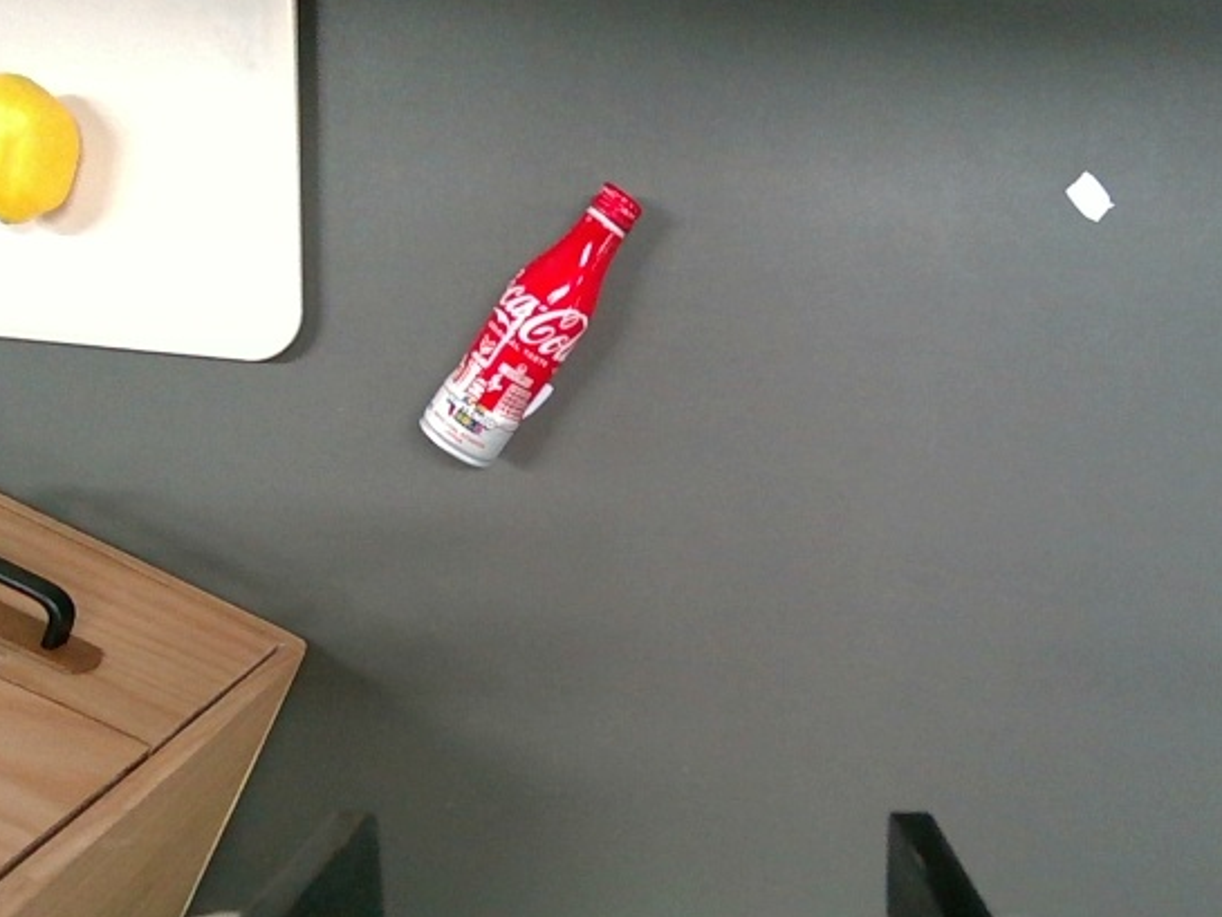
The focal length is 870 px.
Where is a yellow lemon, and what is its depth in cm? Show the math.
Pixel: (16, 149)
Edge pixels: (7, 223), (27, 76)
Span in the image = sqrt((27 - 7)**2 + (223 - 76)**2) = 148 px
Actual span ~ 8.3 cm
Distance from the camera = focal length * actual span / span in the image = 870 * 8.3 / 148 = 48.8 cm
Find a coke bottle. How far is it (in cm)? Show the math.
Pixel: (530, 332)
Edge pixels: (451, 457), (626, 194)
Span in the image = sqrt((626 - 451)**2 + (457 - 194)**2) = 316 px
Actual span ~ 19.0 cm
Distance from the camera = focal length * actual span / span in the image = 870 * 19.0 / 316 = 52.3 cm
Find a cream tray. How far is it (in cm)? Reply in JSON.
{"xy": [200, 243], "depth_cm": 54.0}
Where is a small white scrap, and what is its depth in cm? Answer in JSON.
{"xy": [1088, 200], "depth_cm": 54.2}
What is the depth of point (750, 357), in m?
0.56
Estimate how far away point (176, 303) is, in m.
0.55
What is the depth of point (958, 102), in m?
0.53
